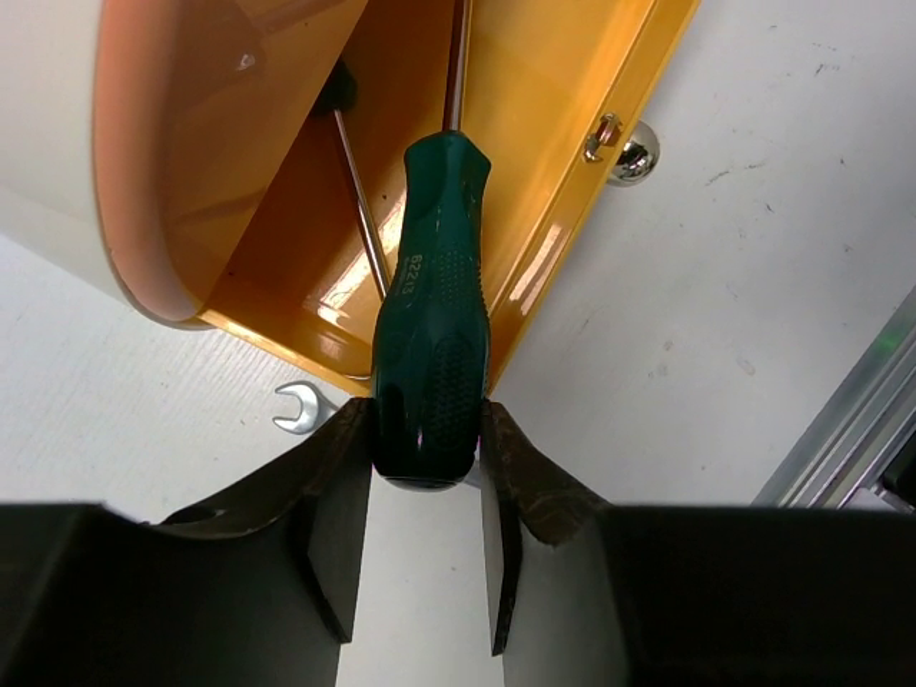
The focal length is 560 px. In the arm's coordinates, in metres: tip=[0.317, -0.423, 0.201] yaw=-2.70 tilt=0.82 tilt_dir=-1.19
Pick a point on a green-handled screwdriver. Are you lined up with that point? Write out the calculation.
Green-handled screwdriver: at (431, 344)
Where the gripper would land if lowered vertically: (427, 412)
Offset right in the picture ≈ 0.001 m
Offset up in the picture ≈ 0.018 m
Picture right, in the arm's axes = (cos(yaw), sin(yaw)) = (cos(-2.70), sin(-2.70)) = (-0.904, -0.427)
Picture up, in the arm's axes = (-sin(yaw), cos(yaw)) = (0.427, -0.904)
Move = offset right × picture right + offset up × picture up = 0.001 × (-0.904, -0.427) + 0.018 × (0.427, -0.904) = (0.007, -0.017) m
Goal = tip + move = (0.317, -0.423) + (0.007, -0.017) = (0.324, -0.440) m
Distance to move = √(0.007² + (-0.017)²) = 0.018 m
Lined up (within 0.02 m)? 0.018 < 0.02, so yes
